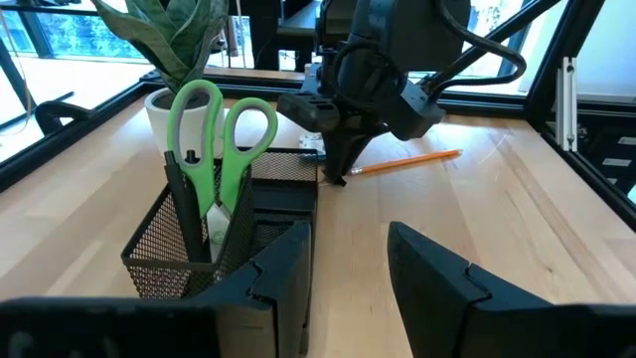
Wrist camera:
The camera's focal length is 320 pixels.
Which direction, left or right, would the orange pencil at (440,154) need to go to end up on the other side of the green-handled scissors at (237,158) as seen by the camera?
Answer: left
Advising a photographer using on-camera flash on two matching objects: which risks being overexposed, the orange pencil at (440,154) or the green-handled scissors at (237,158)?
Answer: the green-handled scissors
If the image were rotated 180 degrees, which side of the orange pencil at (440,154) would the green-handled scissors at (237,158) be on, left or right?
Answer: right
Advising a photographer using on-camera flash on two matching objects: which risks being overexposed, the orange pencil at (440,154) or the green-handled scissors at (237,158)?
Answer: the green-handled scissors
